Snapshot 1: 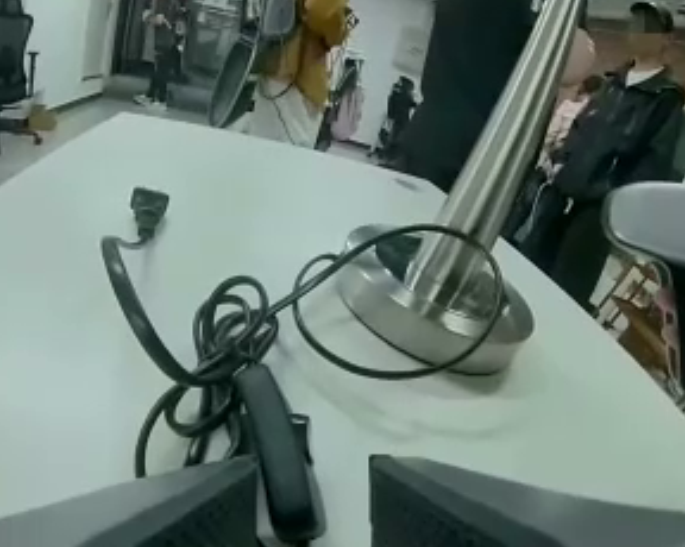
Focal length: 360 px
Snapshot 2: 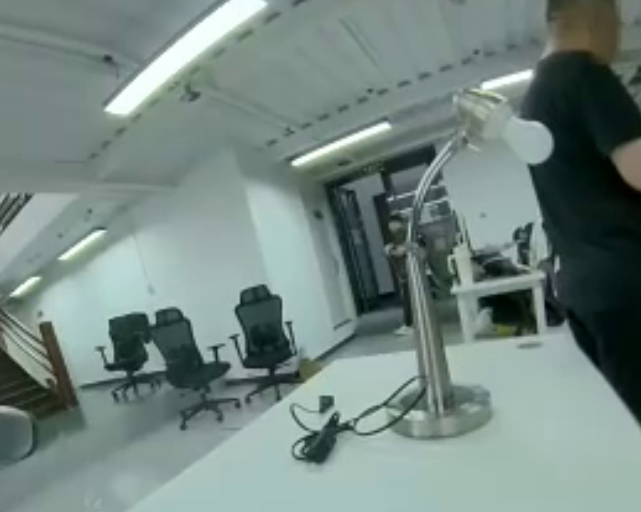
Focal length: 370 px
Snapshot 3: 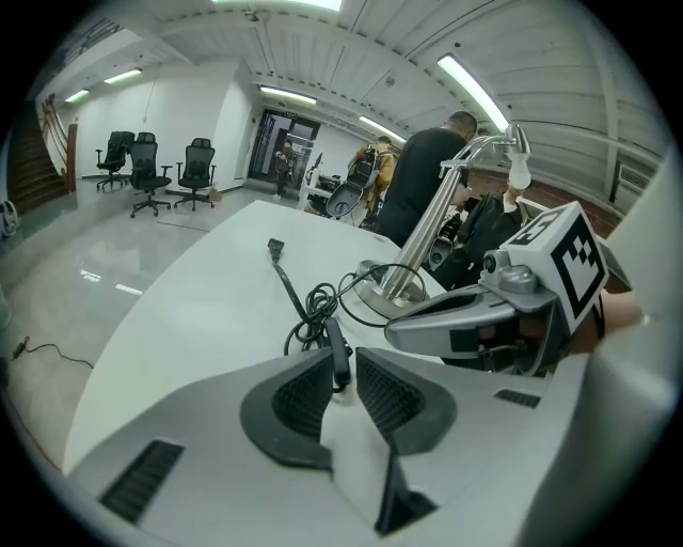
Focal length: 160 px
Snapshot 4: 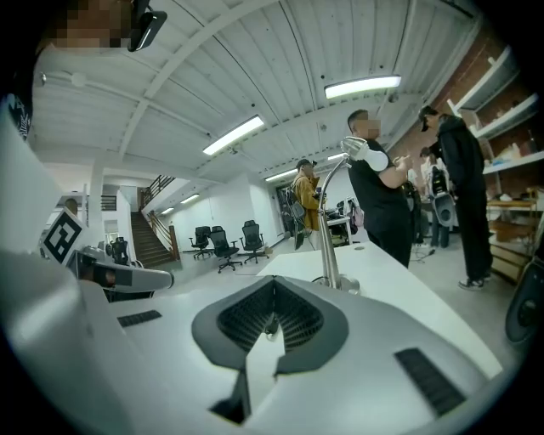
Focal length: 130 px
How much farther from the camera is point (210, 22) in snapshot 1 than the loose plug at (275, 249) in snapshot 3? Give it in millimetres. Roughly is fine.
3978

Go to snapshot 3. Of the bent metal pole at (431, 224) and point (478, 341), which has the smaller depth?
point (478, 341)

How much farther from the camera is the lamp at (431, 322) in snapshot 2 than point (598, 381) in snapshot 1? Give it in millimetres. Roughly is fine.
266

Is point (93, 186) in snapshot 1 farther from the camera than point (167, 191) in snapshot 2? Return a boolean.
false

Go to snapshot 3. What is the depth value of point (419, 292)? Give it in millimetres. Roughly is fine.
285

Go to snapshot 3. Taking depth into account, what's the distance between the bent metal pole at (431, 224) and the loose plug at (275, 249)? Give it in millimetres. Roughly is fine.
255

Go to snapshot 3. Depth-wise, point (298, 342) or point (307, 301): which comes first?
point (298, 342)

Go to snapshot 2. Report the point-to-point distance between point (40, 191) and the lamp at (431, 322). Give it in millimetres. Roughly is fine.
3974

